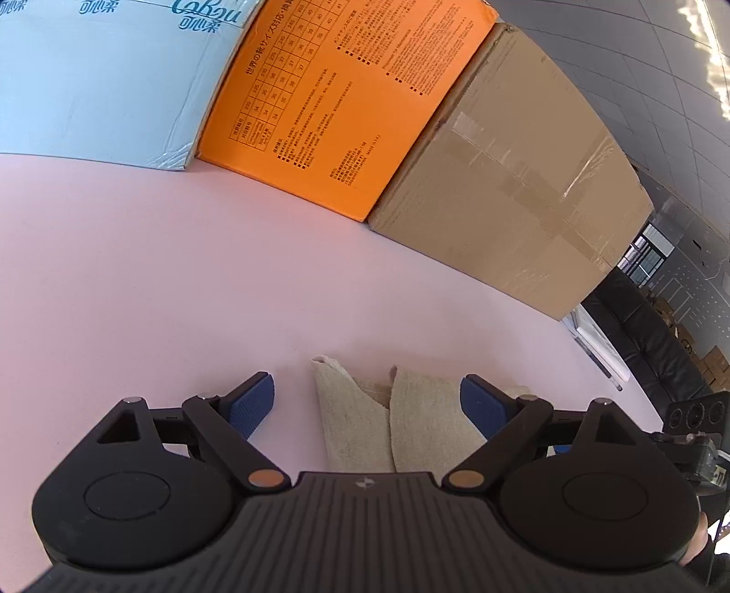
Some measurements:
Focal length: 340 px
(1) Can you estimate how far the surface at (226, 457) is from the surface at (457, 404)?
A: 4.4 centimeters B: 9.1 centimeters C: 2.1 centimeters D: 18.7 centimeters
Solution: D
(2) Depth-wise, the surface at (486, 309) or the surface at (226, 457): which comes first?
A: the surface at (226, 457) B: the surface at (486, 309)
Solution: A
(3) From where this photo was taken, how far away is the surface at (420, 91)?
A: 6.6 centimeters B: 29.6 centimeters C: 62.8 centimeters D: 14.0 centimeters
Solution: B
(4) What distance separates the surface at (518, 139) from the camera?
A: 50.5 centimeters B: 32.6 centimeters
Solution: B
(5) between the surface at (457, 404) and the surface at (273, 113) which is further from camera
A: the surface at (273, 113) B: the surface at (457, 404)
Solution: A
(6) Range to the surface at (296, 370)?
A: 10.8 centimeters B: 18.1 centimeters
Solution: B
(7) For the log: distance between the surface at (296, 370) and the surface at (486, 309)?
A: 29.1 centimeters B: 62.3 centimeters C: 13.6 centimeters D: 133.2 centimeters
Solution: A
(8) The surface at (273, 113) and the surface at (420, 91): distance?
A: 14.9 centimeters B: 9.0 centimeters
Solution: A
